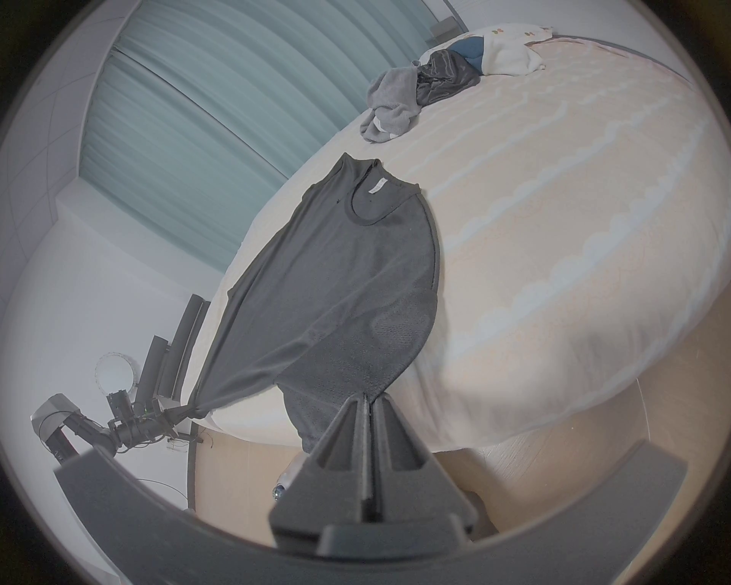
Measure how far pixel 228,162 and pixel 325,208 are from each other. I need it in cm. 172.2 cm
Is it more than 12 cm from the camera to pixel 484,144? yes
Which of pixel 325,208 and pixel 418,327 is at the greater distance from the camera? pixel 325,208
